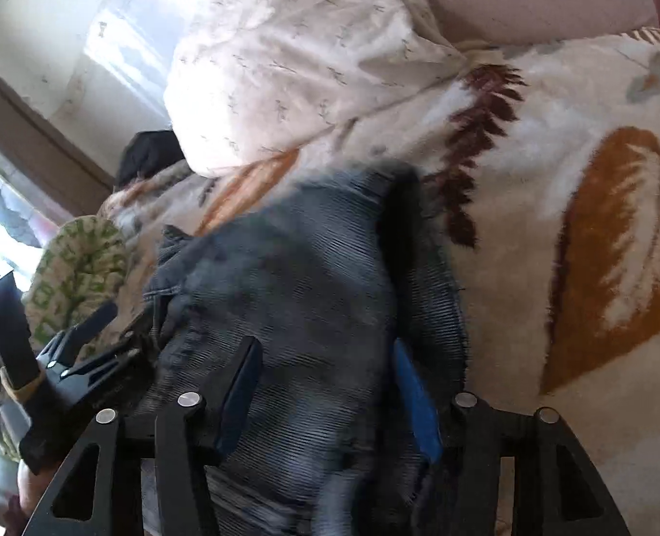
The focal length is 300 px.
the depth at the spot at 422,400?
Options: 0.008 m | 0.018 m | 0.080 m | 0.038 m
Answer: 0.080 m
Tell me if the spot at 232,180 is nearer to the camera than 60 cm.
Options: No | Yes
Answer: Yes
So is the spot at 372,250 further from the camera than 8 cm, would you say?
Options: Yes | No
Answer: Yes
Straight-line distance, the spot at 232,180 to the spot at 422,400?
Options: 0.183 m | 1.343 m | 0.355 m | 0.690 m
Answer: 0.355 m
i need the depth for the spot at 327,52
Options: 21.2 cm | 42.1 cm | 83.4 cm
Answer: 21.2 cm
